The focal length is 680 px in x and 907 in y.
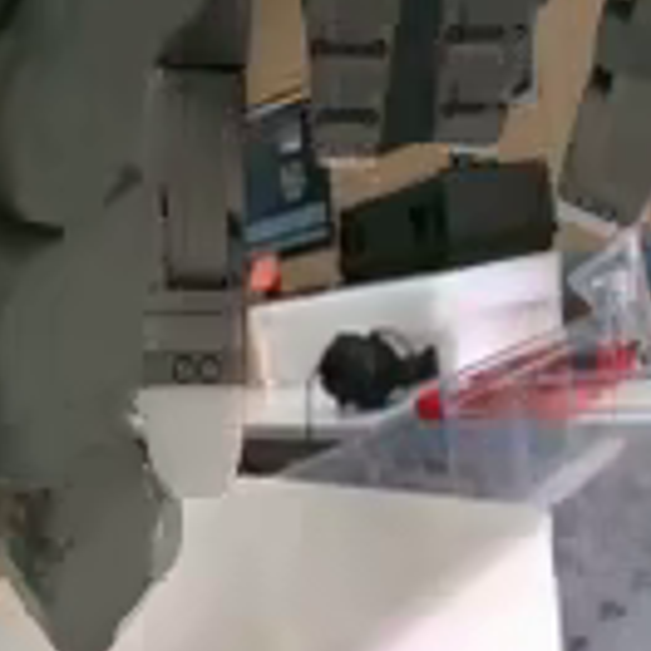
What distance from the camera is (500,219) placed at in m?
1.32

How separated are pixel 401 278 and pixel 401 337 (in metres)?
0.15

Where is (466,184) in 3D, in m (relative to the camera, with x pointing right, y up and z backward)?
(0.261, 0.196, -1.280)

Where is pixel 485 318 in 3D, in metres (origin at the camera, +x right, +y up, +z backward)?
(0.289, 0.009, -1.234)

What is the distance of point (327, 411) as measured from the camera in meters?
1.15

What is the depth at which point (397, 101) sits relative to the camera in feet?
5.05

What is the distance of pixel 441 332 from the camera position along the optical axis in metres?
1.17

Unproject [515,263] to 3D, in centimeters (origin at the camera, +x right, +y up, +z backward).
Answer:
(36.6, 8.8, -132.1)

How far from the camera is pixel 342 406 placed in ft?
3.67

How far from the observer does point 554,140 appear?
2.90 m

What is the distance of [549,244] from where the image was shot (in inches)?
55.08

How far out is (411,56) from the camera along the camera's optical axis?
1494 millimetres

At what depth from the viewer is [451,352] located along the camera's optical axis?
3.836ft
